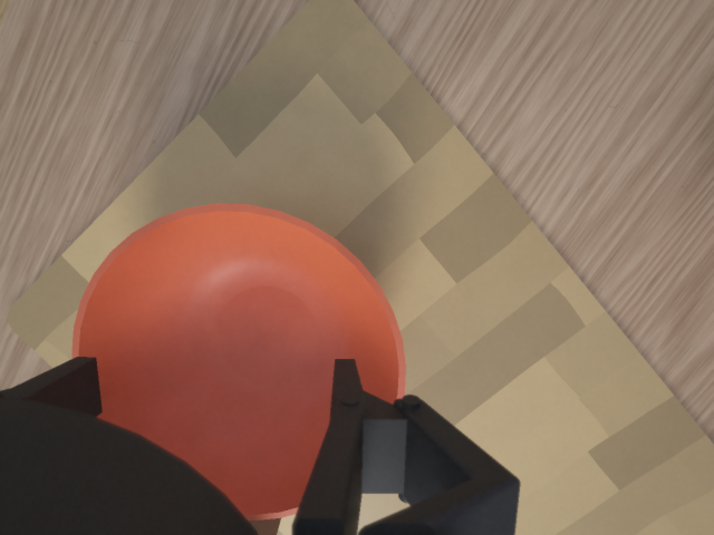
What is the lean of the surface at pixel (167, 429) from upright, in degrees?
30

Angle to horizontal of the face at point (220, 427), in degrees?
46

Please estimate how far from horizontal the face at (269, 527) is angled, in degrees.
90

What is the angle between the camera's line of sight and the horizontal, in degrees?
81

